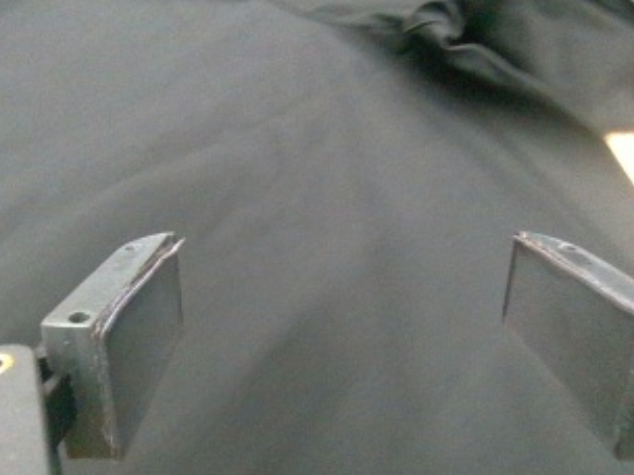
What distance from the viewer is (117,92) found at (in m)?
0.204

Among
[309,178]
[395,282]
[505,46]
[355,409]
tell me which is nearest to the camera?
[355,409]

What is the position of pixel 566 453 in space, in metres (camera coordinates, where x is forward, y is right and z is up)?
(0.141, 0.076, -0.066)

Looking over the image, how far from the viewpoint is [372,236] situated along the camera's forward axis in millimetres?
177

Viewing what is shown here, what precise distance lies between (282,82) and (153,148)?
0.223 feet

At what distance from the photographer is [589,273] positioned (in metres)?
0.082

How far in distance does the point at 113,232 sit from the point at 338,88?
0.119m

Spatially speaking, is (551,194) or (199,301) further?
(551,194)

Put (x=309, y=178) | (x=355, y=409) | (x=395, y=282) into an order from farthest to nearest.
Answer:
(x=309, y=178), (x=395, y=282), (x=355, y=409)

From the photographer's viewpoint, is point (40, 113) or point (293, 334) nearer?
point (293, 334)

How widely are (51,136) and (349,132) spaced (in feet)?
0.425

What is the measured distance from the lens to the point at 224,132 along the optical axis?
19.6 centimetres

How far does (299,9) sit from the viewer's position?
0.239 m

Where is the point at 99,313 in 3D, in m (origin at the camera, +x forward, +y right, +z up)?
(0.067, -0.033, -0.012)

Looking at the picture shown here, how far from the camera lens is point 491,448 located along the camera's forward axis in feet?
0.462

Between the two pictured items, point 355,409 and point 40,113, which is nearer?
point 355,409

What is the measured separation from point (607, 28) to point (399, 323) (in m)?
0.191

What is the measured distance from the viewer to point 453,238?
17.9cm

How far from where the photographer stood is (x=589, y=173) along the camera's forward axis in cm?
19.8

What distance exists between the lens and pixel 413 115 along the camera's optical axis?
20.9cm

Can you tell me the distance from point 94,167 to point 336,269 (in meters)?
0.108

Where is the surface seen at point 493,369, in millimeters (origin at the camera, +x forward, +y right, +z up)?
(153, 58, -44)

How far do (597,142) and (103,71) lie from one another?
230 millimetres
